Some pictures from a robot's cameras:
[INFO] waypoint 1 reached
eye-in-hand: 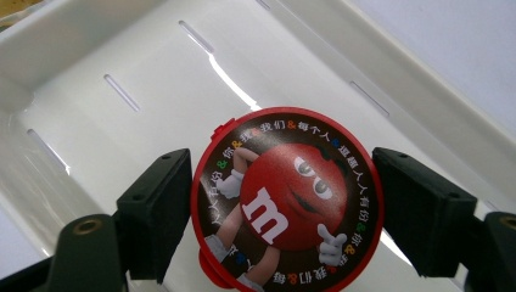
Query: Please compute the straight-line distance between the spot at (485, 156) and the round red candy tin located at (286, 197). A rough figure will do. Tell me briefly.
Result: 155 mm
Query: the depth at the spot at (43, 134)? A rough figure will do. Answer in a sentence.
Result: I'd estimate 162 mm.
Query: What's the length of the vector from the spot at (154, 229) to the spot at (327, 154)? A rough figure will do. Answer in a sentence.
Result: It's about 51 mm.
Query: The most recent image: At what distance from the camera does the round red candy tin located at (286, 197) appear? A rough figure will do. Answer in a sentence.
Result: It's 74 mm away.
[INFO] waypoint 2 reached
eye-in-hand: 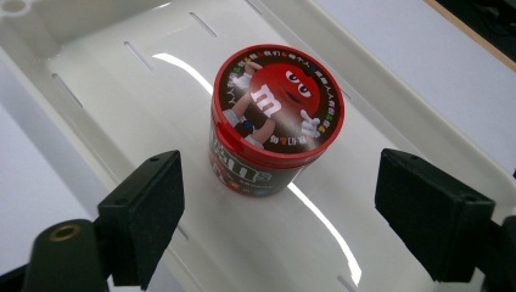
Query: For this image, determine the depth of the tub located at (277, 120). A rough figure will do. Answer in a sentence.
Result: That's 119 mm.
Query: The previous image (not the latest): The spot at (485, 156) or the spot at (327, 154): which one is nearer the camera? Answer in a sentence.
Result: The spot at (327, 154) is closest.
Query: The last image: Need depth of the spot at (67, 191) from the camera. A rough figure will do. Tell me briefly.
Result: Around 163 mm.
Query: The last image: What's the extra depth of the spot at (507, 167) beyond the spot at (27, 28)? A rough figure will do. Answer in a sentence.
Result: The gap is 75 mm.
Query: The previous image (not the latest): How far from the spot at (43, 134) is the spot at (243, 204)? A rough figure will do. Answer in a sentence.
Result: I'd say 154 mm.
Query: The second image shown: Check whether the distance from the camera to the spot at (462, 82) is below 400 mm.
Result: yep
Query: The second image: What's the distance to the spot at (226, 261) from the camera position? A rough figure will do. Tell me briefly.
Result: About 164 mm from the camera.
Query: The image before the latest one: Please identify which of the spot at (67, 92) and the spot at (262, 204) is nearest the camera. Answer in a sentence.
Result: The spot at (262, 204) is in front.
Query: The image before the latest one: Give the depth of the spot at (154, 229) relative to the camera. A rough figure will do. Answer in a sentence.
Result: The spot at (154, 229) sits about 63 mm away.
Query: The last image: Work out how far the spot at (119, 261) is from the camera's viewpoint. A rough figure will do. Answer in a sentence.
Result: It's 63 mm away.
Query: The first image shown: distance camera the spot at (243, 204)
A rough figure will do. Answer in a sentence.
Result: That's 81 mm.
